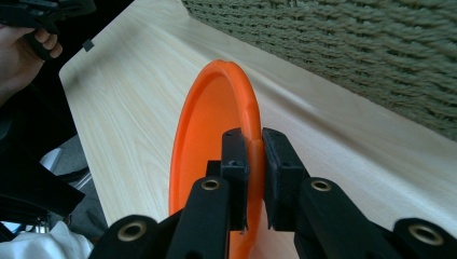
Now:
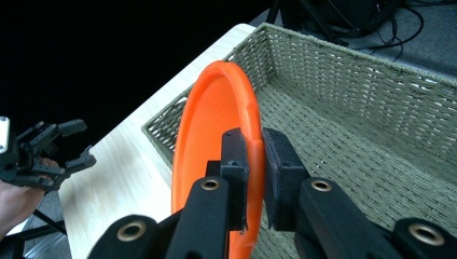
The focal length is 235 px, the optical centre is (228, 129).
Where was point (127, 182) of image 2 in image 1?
[133, 50]
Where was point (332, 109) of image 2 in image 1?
out of view
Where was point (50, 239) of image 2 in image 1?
hidden
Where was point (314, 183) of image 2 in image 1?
on the gripper
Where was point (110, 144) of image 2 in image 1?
[114, 28]
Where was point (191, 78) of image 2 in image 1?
out of view
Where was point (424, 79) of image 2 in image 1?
out of view
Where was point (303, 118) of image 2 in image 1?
out of view
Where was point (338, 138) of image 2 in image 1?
out of view
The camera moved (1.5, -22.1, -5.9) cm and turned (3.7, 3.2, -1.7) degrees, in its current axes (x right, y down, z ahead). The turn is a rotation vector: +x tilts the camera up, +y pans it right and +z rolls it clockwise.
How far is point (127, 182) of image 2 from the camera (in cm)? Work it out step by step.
In image 1: (133, 50)
Lens distortion: small
Corrected for the turn = (133, 50) rotated by (-3.7, -3.2, 1.7) degrees = (122, 62)
Disparity in y = 62 − 182 = -120 px
Pixels from centre = 62 − 129 = -67 px
Depth = (focal length × move down − pixels from centre × move ahead) ÷ disparity = (235 × (-22.1) − (-67) × (-5.9)) ÷ (-120) = (-5193.5 − 395.3) ÷ (-120) = -5588.8 ÷ (-120) = 46.6 cm
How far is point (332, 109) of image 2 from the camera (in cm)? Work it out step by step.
In image 1: out of view, so can't triangulate
Depth ≈ 38.3 cm
